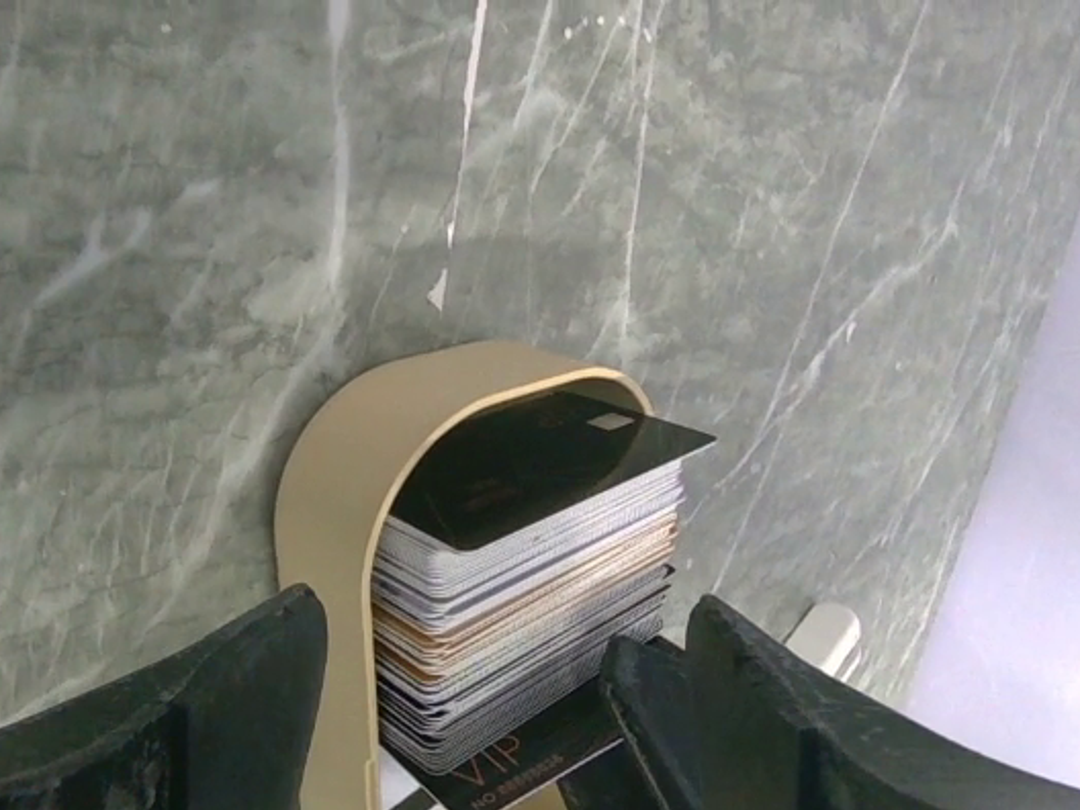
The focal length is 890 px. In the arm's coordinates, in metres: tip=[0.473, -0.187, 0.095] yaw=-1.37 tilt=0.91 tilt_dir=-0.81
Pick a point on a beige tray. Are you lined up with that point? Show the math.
Beige tray: at (320, 512)
Where the gripper would land if it went straight down: (348, 516)
Error right in the picture ≈ 0.005 m (measured in the arm's xy plane; from this camera angle, the point appears left of the landing spot)
Error up in the picture ≈ -0.007 m
Picture right, in the arm's axes = (cos(yaw), sin(yaw)) = (cos(-1.37), sin(-1.37)) = (0.199, -0.980)
Picture up, in the arm's axes = (-sin(yaw), cos(yaw)) = (0.980, 0.199)
Move = error right · picture right + error up · picture up = 0.005 · (0.199, -0.980) + (-0.007) · (0.980, 0.199) = (-0.006, -0.006) m
Goal = tip + move = (0.473, -0.187) + (-0.006, -0.006) = (0.467, -0.193) m
Length of the move = √((-0.006)² + (-0.006)²) = 0.008 m
Lined up (within 0.02 m)? 0.008 < 0.02, so yes
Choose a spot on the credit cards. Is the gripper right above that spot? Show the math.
Credit cards: at (534, 594)
Where the gripper would land if it went straight down: (348, 516)
Error right in the picture ≈ 0.030 m
Error up in the picture ≈ -0.021 m
Picture right, in the arm's axes = (cos(yaw), sin(yaw)) = (cos(-1.37), sin(-1.37)) = (0.199, -0.980)
Picture up, in the arm's axes = (-sin(yaw), cos(yaw)) = (0.980, 0.199)
Move = error right · picture right + error up · picture up = 0.030 · (0.199, -0.980) + (-0.021) · (0.980, 0.199) = (-0.015, -0.034) m
Goal = tip + move = (0.473, -0.187) + (-0.015, -0.034) = (0.458, -0.221) m
Length of the move = √((-0.015)² + (-0.034)²) = 0.037 m
Lined up (within 0.02 m)? 0.037 ≥ 0.02, so no
